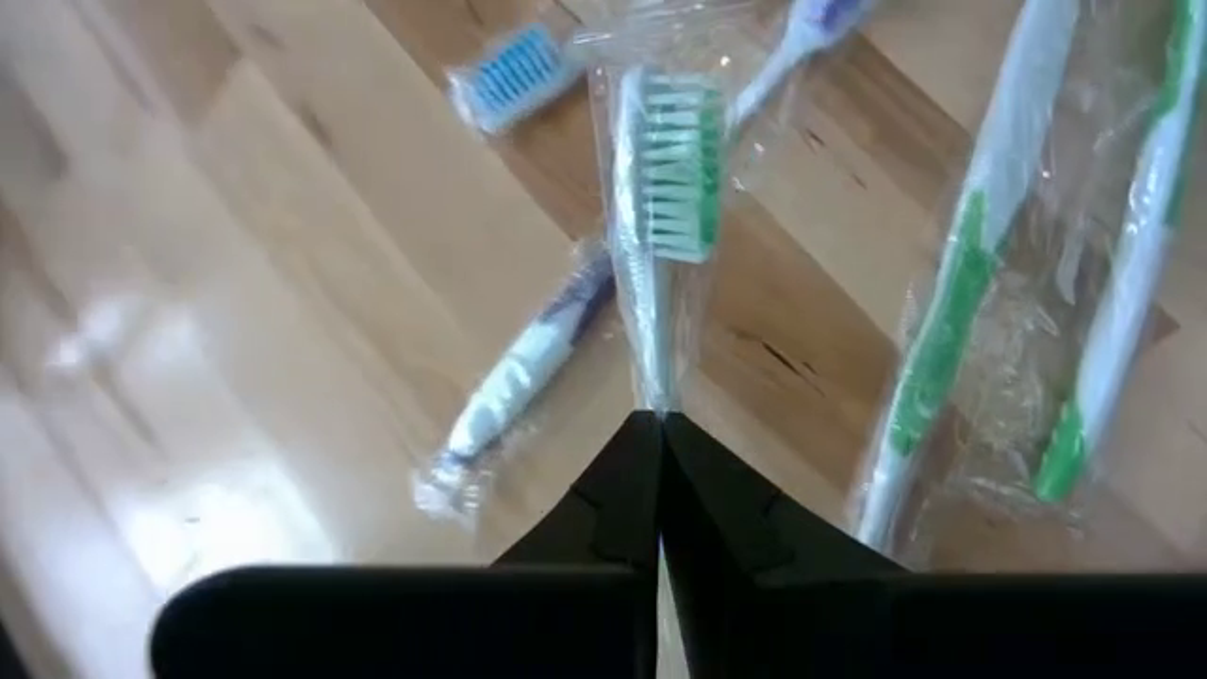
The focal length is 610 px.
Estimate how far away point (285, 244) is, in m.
0.215
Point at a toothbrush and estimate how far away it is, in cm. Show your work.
Pixel: (1004, 166)
Opposite edges: (941, 263), (991, 279)
Span in pixels = √((991 - 941)² + (279 - 263)²) = 52 px
Actual span ≈ 1.1 cm
Distance from the camera = focal length · actual span / span in pixels = 610 · 1.1 / 52 = 12.9 cm
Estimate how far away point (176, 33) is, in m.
0.229
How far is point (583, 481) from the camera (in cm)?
7.8
